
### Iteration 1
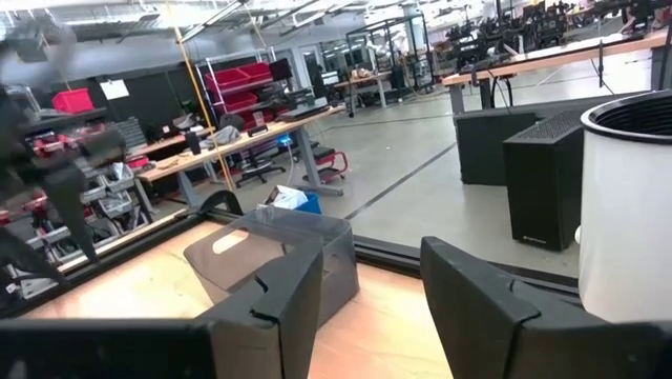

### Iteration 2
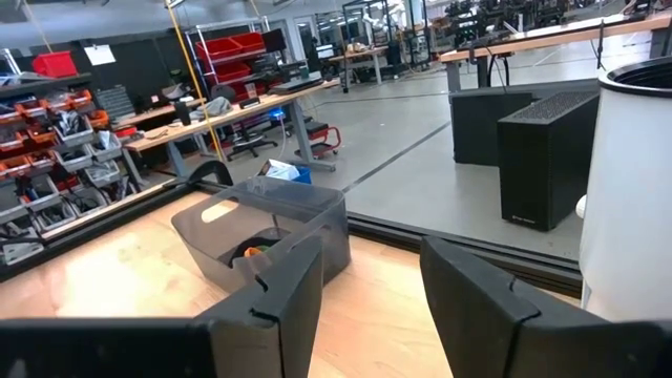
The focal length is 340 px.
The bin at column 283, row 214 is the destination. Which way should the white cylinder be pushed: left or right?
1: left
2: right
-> 1
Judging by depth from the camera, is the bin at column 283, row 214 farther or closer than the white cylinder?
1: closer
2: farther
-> 2
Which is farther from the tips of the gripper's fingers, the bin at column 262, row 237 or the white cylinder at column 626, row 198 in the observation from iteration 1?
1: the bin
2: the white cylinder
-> 1
